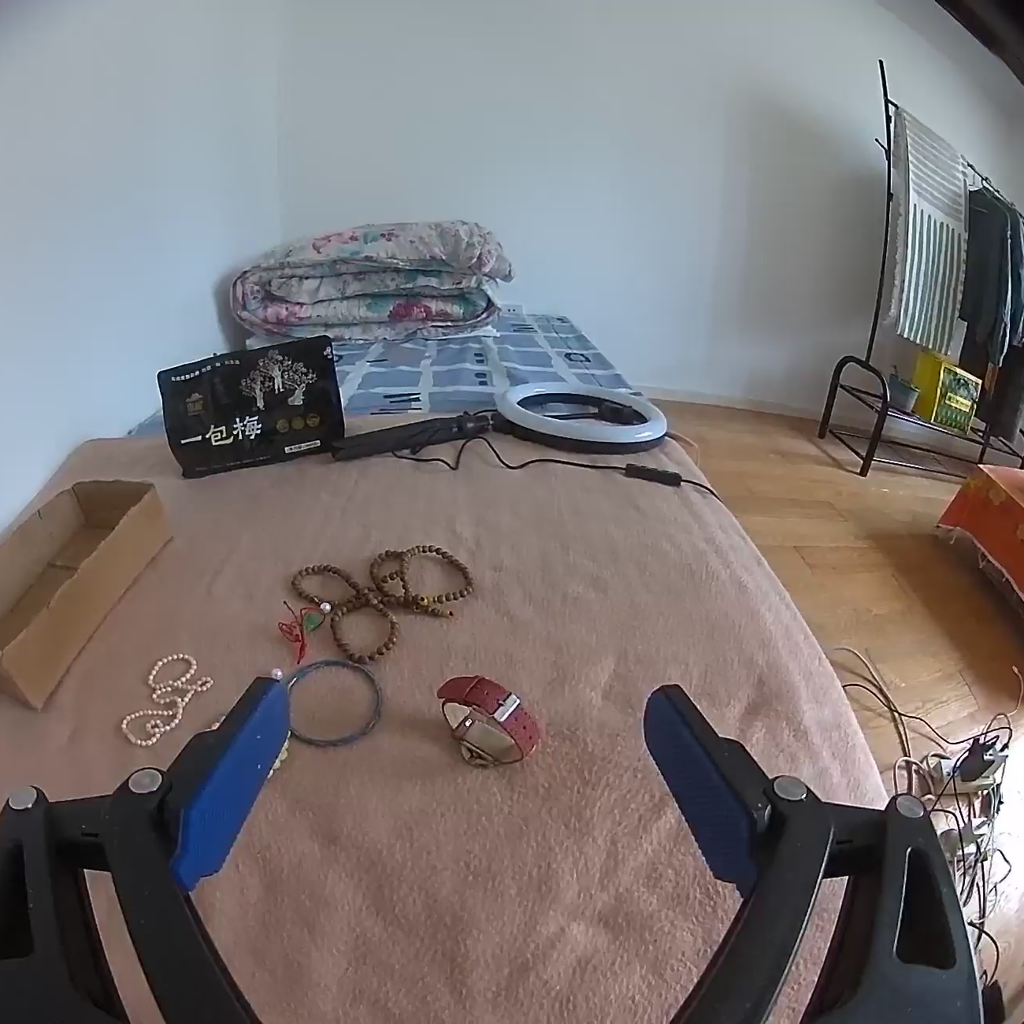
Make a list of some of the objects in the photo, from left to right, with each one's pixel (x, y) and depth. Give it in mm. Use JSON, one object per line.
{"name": "white pearl necklace", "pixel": [172, 696], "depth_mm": 295}
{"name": "black snack bag", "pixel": [280, 402], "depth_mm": 558}
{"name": "brown wooden bead necklace", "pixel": [388, 569], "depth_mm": 412}
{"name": "folded floral quilt", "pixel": [402, 281], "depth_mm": 1093}
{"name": "red wristwatch", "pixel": [491, 725], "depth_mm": 246}
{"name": "white ring light", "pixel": [616, 438], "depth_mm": 580}

